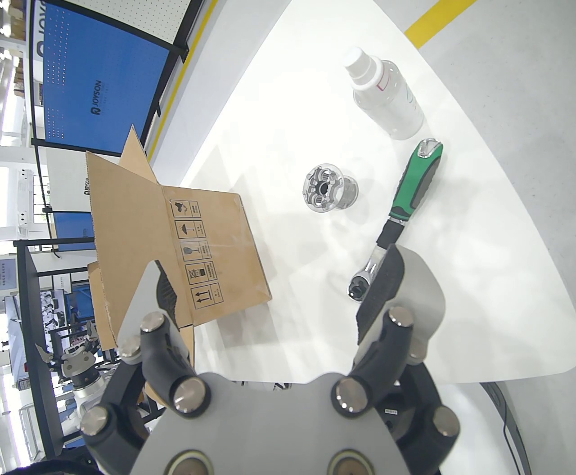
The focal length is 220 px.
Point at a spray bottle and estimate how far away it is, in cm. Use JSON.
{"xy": [388, 98], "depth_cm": 17.1}
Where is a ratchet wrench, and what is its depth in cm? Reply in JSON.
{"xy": [413, 180], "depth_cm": 21.7}
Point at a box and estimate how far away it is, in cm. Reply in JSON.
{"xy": [199, 234], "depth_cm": 36.9}
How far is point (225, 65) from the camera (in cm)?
152.2
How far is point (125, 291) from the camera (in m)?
0.241
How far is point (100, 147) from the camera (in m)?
2.423
